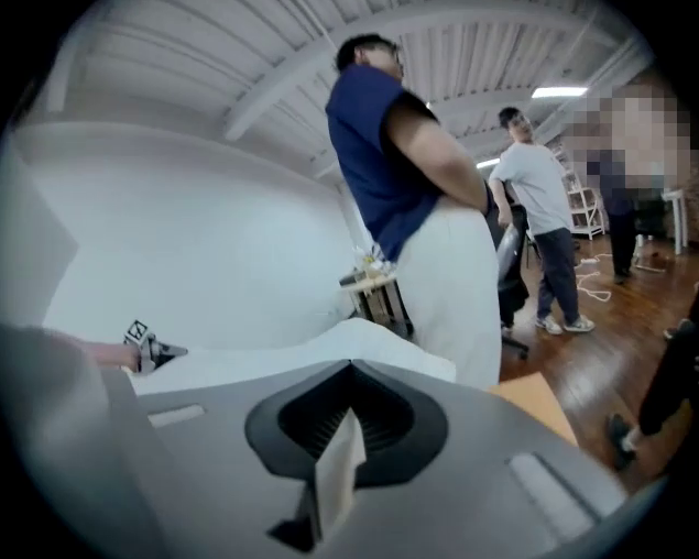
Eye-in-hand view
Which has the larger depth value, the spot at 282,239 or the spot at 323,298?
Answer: spot at 323,298
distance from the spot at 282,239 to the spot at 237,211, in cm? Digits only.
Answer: 61
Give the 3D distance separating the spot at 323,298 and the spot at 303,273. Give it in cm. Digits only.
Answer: 47
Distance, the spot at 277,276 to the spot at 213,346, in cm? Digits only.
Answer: 93
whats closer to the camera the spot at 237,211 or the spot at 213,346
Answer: spot at 213,346
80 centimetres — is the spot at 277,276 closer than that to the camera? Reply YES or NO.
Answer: NO
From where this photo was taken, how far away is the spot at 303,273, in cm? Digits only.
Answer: 209
